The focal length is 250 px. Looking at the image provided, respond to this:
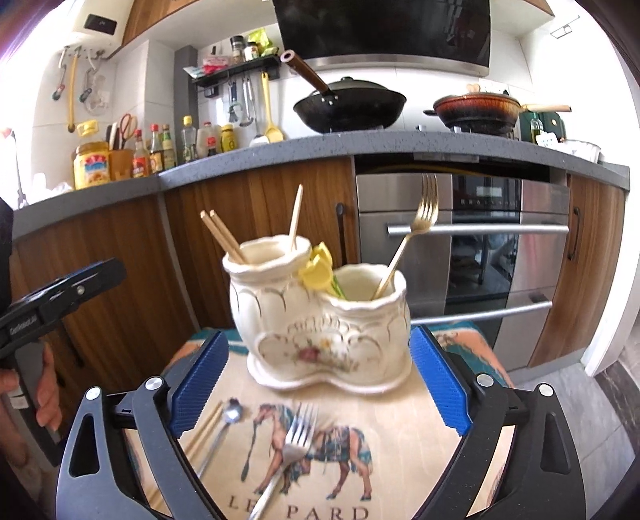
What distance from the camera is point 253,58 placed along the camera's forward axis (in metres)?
0.72

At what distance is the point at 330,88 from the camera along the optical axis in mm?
518

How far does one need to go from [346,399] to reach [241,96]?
44.12 inches

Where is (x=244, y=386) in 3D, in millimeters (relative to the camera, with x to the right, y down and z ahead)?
(-88, 142, 251)

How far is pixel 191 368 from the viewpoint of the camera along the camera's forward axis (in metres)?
0.08

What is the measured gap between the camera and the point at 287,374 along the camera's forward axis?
23.1cm

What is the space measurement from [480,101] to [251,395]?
85.0 centimetres

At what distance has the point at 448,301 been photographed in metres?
0.53

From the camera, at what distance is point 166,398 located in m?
0.06

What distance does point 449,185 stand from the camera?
0.43 meters

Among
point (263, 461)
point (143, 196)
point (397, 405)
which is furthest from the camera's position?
point (143, 196)

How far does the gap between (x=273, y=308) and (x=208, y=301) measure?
48.9cm

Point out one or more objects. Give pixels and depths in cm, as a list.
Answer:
- yellow-headed utensil [318,267]: 19.9 cm
- silver fork [290,444]: 18.0 cm
- holder [320,316]: 20.7 cm
- gold fork [404,243]: 22.6 cm
- spoon [231,413]: 21.2 cm
- mat [400,420]: 18.9 cm

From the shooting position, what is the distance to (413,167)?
46.7cm

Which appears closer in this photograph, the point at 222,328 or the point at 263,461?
the point at 263,461

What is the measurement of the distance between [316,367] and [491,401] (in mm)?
195

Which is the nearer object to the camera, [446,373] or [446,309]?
[446,373]

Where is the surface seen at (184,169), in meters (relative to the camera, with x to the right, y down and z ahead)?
(-0.299, -0.208, 0.456)
